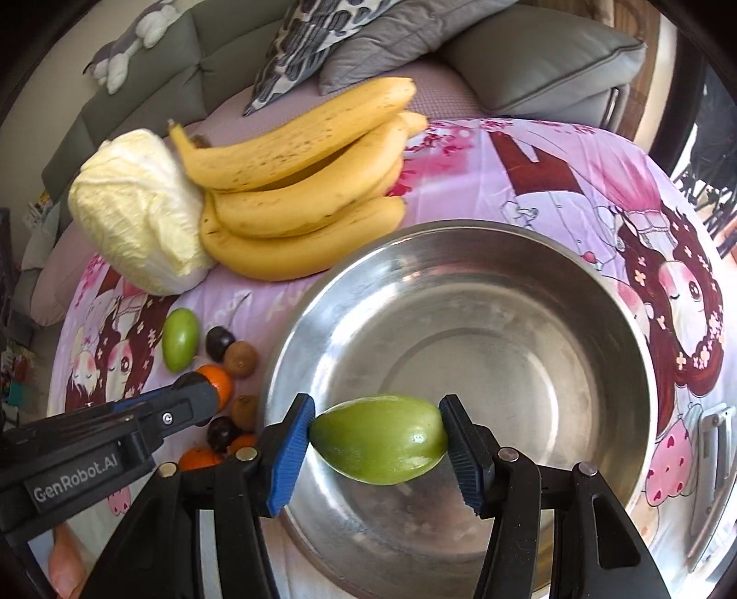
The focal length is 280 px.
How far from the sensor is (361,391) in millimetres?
173

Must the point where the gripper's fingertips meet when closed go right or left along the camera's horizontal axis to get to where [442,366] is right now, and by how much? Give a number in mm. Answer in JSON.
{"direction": "right", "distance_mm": 41}

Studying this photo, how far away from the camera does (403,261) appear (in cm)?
17.6

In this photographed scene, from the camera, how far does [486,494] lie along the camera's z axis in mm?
66

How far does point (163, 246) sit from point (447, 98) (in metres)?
0.40

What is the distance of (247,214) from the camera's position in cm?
17.5

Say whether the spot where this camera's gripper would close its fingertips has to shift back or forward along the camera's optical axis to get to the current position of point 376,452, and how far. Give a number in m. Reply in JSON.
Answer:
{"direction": "back", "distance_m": 0.037}

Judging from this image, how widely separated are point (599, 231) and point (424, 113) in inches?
10.99

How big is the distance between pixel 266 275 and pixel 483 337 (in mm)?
167

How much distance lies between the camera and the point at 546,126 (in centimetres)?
24.3

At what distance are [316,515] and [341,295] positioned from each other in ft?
0.44

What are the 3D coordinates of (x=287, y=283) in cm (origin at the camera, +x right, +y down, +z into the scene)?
(-7.0, -3.3, 22.0)

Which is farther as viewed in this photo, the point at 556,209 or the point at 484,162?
the point at 484,162

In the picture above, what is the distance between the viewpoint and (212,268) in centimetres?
24.3

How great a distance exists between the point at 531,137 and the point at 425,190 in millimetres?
167

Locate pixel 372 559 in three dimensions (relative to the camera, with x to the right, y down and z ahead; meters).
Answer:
(0.000, 0.135, 0.122)

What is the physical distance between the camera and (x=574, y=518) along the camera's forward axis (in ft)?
0.16

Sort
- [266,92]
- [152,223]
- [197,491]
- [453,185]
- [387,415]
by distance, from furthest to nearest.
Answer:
[266,92], [453,185], [152,223], [387,415], [197,491]

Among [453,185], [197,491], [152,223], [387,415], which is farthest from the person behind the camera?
[453,185]

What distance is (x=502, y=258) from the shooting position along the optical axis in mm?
166

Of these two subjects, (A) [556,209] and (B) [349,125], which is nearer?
(B) [349,125]

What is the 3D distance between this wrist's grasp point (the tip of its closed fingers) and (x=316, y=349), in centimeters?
6.0

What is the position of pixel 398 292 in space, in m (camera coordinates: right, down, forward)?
(0.016, -0.021, 0.186)

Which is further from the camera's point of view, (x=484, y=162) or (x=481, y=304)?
(x=484, y=162)

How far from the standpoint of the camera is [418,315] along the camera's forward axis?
0.18 metres

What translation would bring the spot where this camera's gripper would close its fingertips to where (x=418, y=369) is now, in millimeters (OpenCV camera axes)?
(26, -9, 43)

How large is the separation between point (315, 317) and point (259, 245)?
0.273ft
